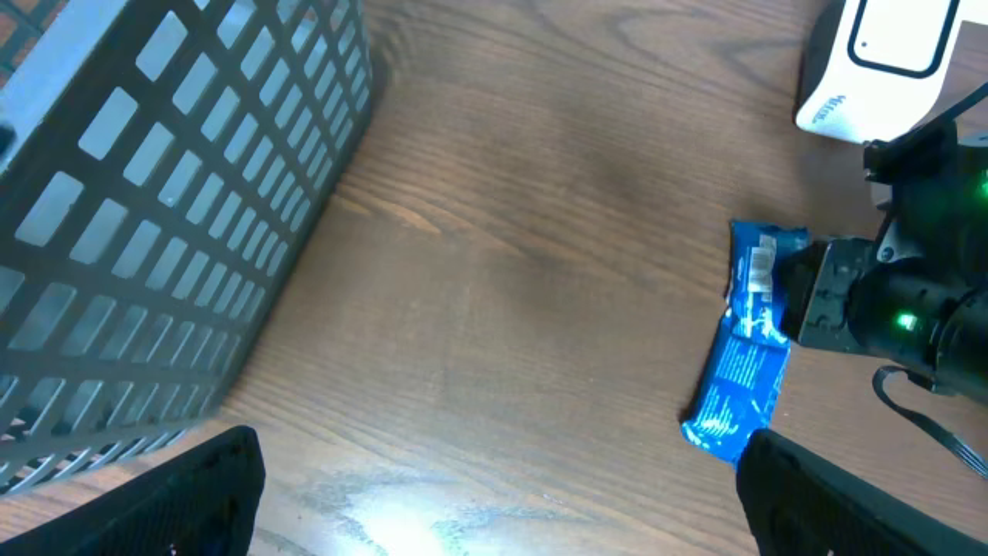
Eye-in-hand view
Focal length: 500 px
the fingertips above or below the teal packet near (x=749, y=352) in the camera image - Below.
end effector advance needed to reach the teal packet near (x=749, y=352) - 24.2 centimeters.
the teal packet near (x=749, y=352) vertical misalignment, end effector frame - Down 14.2 centimeters.
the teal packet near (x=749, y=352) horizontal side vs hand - Right.
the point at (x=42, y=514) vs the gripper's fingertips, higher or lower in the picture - Lower.
